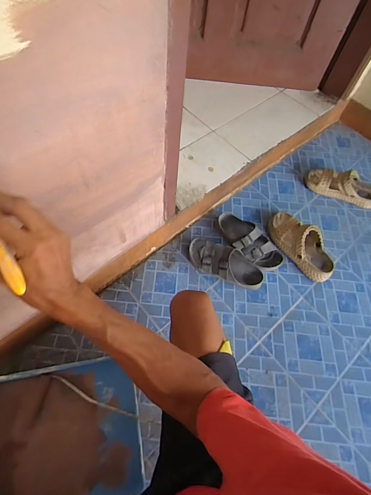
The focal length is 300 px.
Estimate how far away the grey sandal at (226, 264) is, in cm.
91.6
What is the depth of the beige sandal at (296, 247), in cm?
95.7
